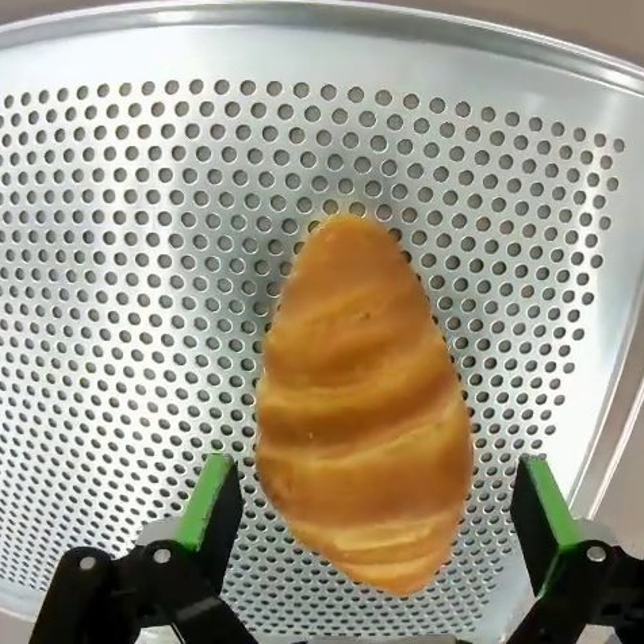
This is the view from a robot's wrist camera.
The breadth of the bread near (x=363, y=401) is about 0.06 meters.
